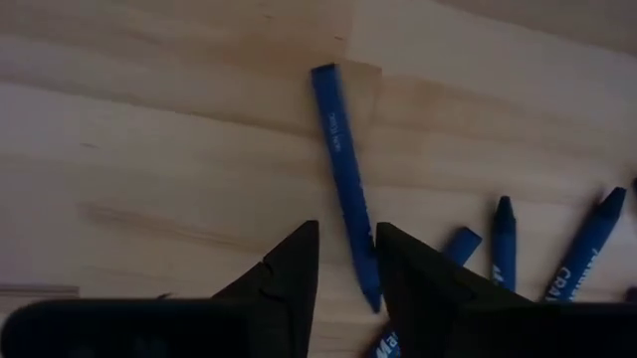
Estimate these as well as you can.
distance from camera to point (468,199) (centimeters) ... 11
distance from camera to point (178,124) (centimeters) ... 9
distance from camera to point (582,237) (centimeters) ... 13
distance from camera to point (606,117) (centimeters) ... 11
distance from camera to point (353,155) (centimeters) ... 10
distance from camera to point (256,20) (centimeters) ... 9
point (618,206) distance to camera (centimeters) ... 12
